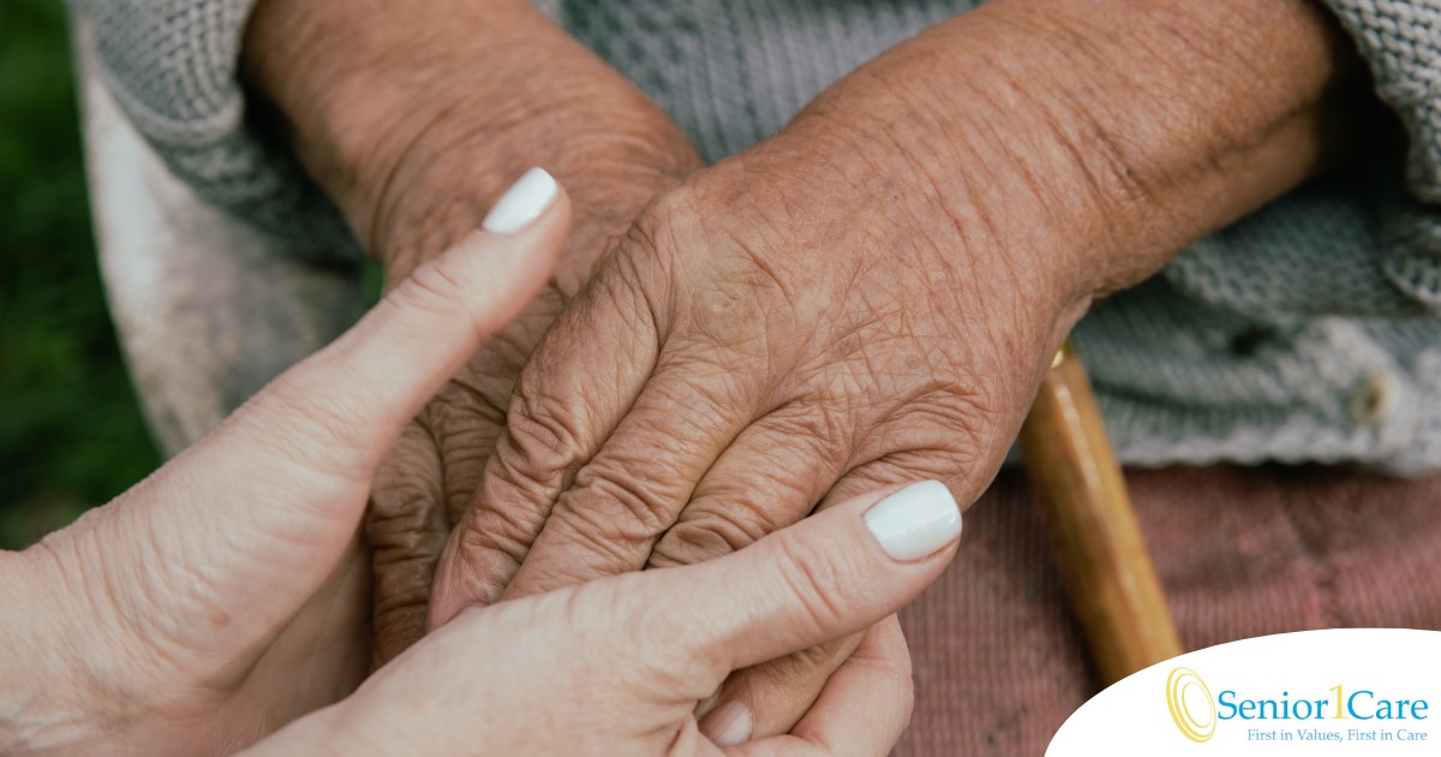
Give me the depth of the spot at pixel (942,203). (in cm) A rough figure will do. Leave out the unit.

41

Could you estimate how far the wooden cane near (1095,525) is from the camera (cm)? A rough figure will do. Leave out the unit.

46

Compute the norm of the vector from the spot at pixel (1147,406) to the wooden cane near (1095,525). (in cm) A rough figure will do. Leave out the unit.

7

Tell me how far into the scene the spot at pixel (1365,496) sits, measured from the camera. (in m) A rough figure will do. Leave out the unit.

0.50

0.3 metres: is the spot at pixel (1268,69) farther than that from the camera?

yes

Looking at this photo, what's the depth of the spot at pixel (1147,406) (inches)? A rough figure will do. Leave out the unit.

20

